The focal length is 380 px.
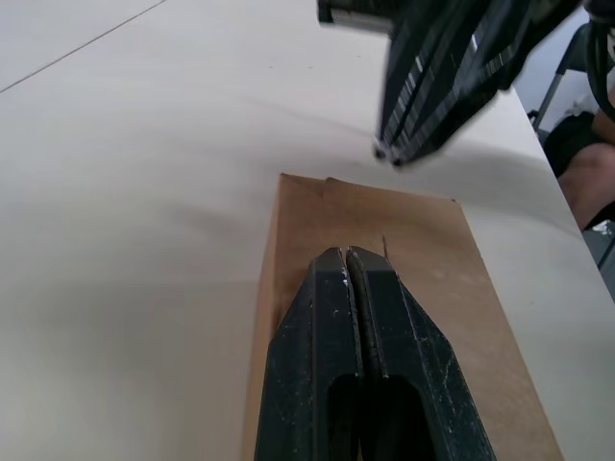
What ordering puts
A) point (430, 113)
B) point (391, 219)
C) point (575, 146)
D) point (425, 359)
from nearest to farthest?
point (425, 359)
point (430, 113)
point (391, 219)
point (575, 146)

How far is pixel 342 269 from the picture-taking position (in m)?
0.078

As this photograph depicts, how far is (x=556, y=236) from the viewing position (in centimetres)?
26.5

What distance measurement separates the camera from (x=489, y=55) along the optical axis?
9.2 centimetres

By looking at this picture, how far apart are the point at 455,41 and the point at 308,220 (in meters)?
0.060

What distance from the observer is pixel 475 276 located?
116 millimetres

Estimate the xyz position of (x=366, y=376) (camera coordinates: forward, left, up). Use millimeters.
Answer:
(60, -9, -23)

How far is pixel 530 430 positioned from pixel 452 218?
6.9cm

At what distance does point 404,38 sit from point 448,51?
11 millimetres

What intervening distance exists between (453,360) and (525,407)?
0.148ft

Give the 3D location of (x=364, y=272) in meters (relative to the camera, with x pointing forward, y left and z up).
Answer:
(0.075, -0.011, -0.008)

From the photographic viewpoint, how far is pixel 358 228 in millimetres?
116

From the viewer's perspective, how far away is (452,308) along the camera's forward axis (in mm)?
105

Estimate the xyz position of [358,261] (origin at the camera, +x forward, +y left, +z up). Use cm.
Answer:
(8.1, -1.1, -0.7)

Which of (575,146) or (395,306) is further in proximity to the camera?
(575,146)

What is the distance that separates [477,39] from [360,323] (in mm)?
73

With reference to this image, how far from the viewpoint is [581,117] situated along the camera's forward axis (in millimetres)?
985

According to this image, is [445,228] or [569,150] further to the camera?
[569,150]

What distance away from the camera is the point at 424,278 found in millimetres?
109

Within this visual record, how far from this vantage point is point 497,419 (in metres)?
0.087

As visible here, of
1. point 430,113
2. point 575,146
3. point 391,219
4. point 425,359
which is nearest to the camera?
point 425,359

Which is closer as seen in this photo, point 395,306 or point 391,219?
point 395,306
